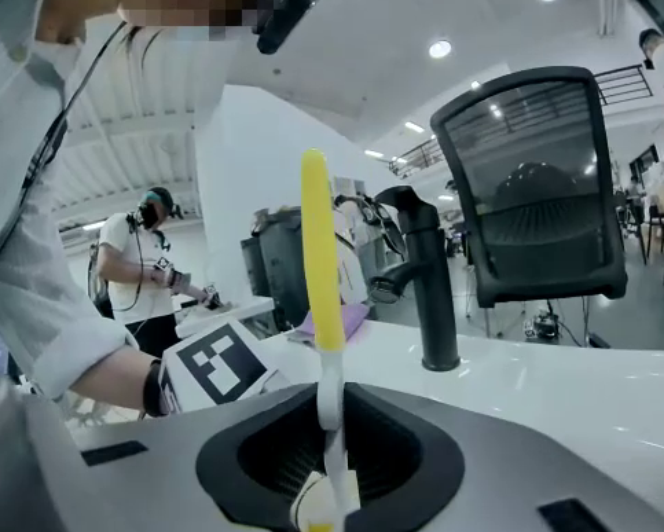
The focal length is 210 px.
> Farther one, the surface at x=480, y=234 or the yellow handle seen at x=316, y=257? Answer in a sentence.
I'd go with the surface at x=480, y=234.
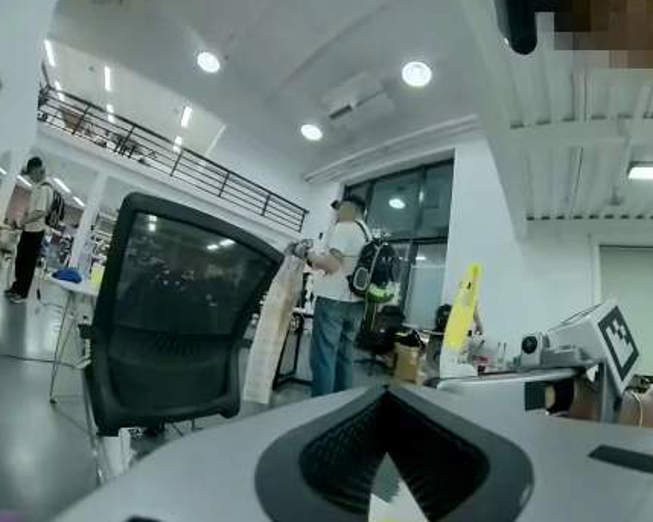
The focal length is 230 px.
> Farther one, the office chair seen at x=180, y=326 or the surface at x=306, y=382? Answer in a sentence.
I'd go with the surface at x=306, y=382.
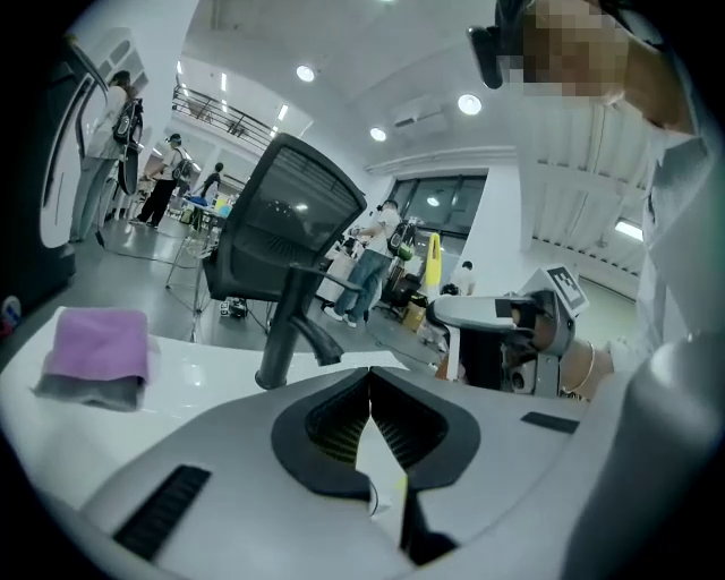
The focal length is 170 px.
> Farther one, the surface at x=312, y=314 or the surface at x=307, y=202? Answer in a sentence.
I'd go with the surface at x=312, y=314.
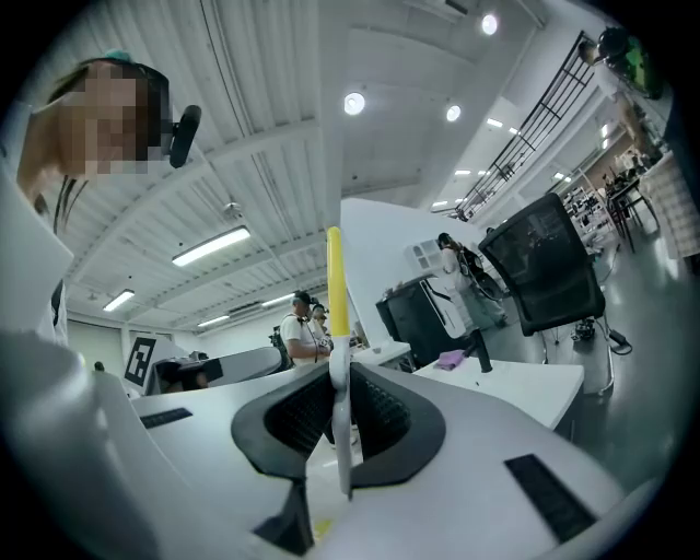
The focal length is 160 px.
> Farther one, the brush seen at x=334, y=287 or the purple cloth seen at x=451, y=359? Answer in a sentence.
I'd go with the purple cloth.
